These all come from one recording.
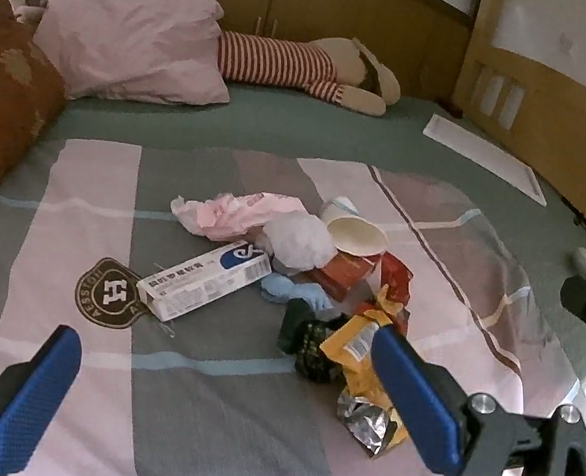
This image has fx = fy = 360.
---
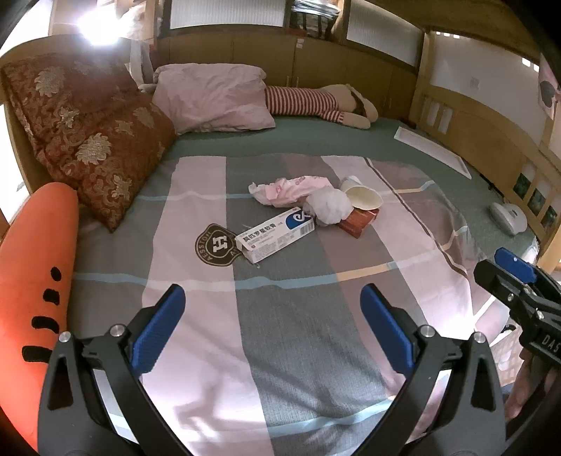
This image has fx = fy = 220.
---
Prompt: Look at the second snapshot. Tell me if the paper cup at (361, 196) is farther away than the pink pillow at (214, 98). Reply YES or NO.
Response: NO

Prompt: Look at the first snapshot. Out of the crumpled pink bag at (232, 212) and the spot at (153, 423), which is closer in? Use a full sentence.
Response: Depth-wise, of the crumpled pink bag at (232, 212) and the spot at (153, 423), the nearer is the spot at (153, 423).

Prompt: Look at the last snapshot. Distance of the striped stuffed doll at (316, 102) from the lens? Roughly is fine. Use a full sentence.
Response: Seen from the camera, the striped stuffed doll at (316, 102) lies at a depth of 36 inches.

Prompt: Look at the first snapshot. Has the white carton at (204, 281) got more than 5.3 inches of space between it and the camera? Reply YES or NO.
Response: YES

